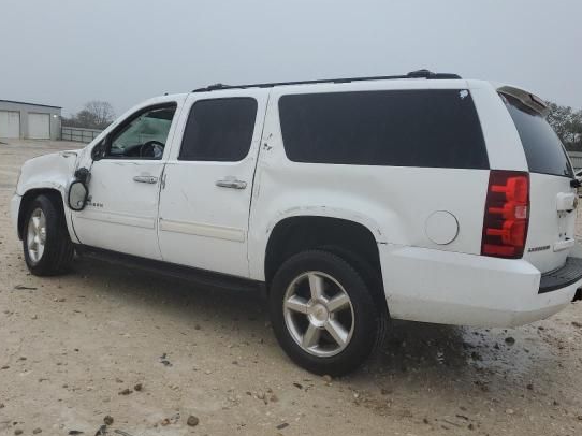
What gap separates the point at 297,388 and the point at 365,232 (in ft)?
3.52

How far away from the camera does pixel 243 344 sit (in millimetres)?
4007

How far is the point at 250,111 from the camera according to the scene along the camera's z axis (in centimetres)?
394

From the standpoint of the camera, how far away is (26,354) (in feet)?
11.8

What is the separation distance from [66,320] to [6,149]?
3531 centimetres

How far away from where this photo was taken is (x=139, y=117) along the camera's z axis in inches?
190

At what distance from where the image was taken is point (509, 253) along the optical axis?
2.84 m

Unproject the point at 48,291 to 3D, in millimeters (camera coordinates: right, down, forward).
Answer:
(-2284, 694, 4991)

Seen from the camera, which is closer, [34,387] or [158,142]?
[34,387]

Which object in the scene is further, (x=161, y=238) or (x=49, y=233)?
(x=49, y=233)

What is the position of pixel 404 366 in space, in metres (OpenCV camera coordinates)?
(0.81, 1.06, 3.75)

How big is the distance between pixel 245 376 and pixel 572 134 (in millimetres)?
50385

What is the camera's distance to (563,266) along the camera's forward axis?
3473mm

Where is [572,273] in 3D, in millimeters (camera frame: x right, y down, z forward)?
(1821, 357, 3361)

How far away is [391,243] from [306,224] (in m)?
0.72

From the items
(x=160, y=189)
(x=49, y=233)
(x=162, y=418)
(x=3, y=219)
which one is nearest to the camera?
(x=162, y=418)

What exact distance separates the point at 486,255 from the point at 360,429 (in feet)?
3.89

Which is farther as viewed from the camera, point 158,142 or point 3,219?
point 3,219

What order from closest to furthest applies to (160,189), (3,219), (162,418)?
1. (162,418)
2. (160,189)
3. (3,219)

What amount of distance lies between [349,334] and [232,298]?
2070 mm

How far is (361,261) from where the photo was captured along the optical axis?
3315 millimetres

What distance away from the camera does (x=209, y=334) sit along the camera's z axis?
4175 mm

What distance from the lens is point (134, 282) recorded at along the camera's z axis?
5461 millimetres
